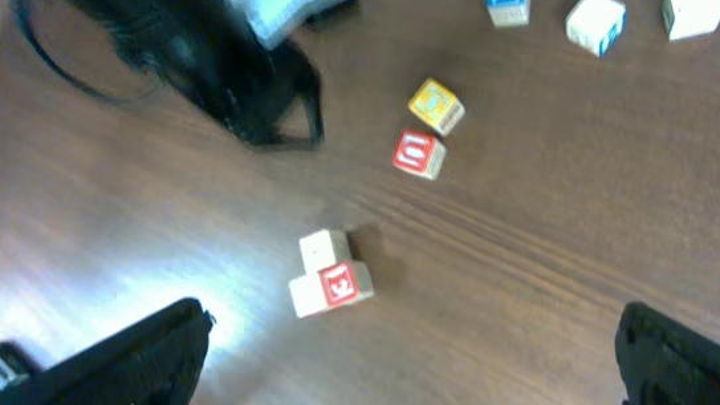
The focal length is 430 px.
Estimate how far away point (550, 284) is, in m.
0.320
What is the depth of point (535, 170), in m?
0.343
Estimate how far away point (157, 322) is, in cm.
7.9
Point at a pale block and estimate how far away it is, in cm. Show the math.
Position in the image: (597, 15)
Opposite edges: (574, 8), (618, 35)
Size in pixels = sqrt((618 - 574)**2 + (35 - 8)**2) = 52 px
Real size ~ 4.0 cm
Distance from the camera = focal length * real size / size in pixels = 430 * 4.0 / 52 = 33.1 cm
